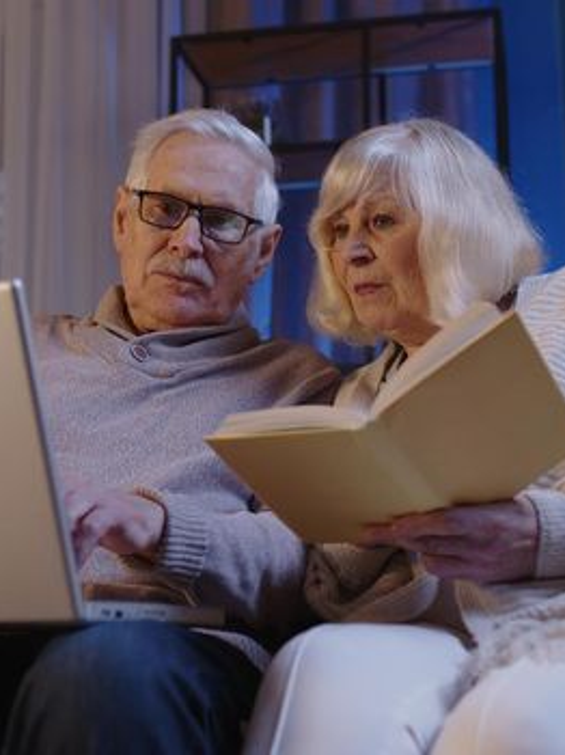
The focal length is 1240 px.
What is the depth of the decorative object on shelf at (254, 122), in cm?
234.6
